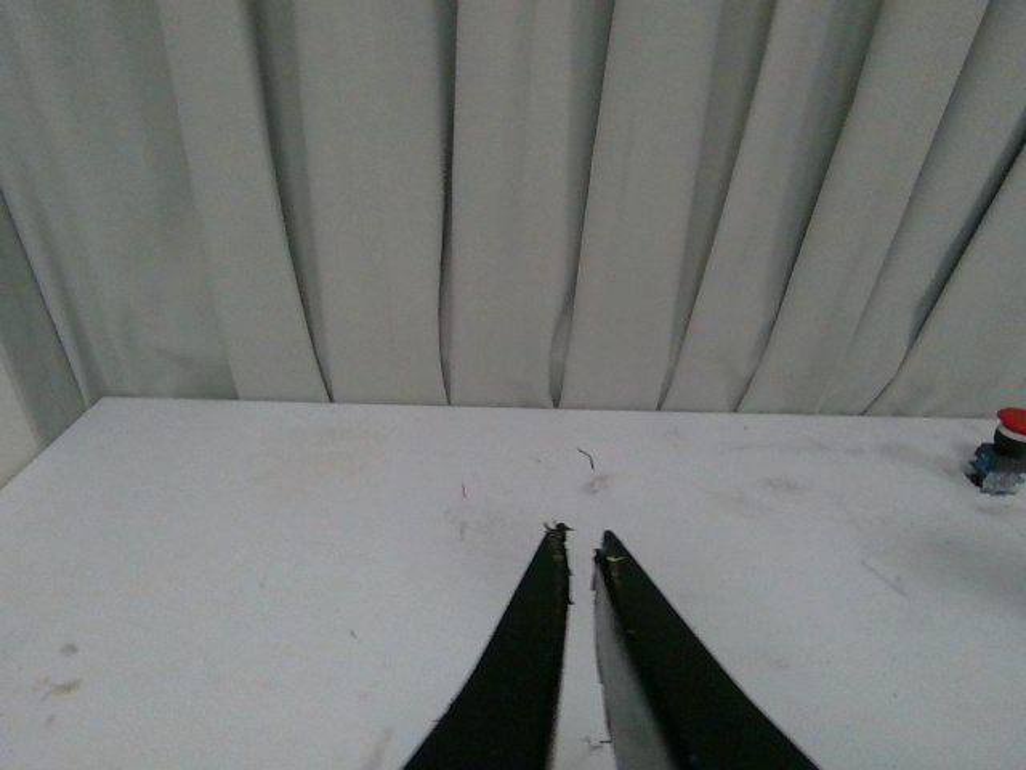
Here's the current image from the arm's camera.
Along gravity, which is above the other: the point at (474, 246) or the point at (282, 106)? the point at (282, 106)
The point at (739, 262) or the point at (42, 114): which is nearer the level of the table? the point at (739, 262)
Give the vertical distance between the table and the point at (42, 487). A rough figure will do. roughly 0 cm
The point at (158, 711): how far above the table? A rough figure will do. roughly 0 cm
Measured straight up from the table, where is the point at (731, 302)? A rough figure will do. roughly 14 cm
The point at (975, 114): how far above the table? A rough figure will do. roughly 31 cm
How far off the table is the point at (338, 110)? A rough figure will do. roughly 30 cm
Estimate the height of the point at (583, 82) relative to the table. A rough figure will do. roughly 32 cm
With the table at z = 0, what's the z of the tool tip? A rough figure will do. roughly 30 cm
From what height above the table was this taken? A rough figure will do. roughly 37 cm
